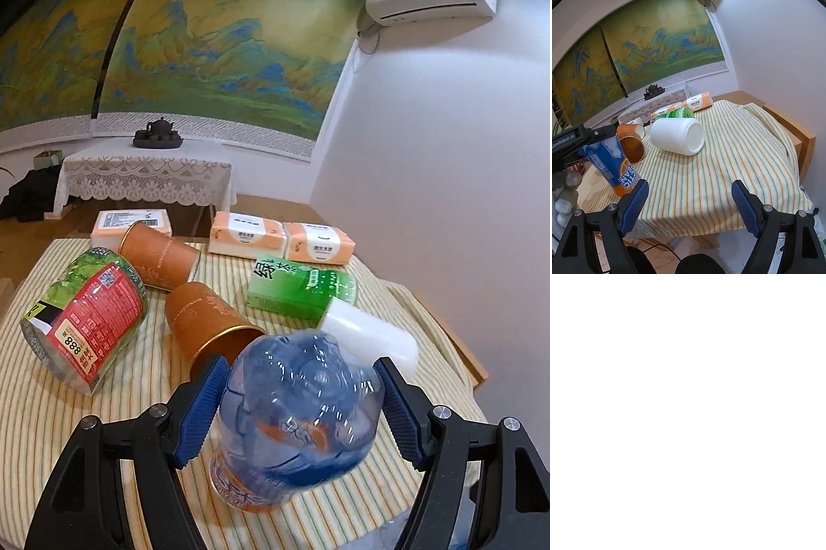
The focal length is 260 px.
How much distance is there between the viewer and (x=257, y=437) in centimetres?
7.6

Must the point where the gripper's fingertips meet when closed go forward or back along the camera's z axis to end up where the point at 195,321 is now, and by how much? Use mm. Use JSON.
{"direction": "forward", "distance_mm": 60}

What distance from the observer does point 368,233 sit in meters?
1.28

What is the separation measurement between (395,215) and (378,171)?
0.28 m

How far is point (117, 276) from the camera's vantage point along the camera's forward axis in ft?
0.57

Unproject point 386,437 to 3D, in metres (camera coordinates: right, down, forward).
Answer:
(0.100, 0.151, 0.191)

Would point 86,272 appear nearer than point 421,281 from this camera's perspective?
Yes

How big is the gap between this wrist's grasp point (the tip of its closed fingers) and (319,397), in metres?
0.05

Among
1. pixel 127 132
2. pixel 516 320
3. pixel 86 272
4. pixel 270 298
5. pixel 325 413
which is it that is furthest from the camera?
pixel 127 132

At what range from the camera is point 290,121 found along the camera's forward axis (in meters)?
1.49

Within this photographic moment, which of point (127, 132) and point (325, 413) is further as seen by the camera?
point (127, 132)

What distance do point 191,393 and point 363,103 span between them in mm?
1711

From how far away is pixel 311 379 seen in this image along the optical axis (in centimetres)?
8.4

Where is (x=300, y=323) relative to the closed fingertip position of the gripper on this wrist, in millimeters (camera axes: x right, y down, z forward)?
(17, 15, 173)

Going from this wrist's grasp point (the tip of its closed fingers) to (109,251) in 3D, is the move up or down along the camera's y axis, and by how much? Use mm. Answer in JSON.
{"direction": "up", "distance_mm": 62}

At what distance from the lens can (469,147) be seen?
27.17 inches

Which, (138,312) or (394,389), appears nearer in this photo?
(394,389)

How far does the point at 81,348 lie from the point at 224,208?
89.6 cm

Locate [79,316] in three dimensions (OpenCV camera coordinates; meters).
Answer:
(-0.134, 0.025, 0.139)

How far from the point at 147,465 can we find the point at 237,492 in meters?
0.09

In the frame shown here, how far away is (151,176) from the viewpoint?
0.85 metres

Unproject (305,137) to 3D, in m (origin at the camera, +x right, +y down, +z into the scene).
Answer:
(0.187, -0.928, 1.581)

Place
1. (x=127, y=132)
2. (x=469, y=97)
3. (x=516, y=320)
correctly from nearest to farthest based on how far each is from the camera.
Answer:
(x=516, y=320) → (x=469, y=97) → (x=127, y=132)

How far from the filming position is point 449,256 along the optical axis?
0.81m

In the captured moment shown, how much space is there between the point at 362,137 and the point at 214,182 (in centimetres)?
92.9

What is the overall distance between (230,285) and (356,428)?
0.897 ft

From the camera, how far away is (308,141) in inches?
63.11
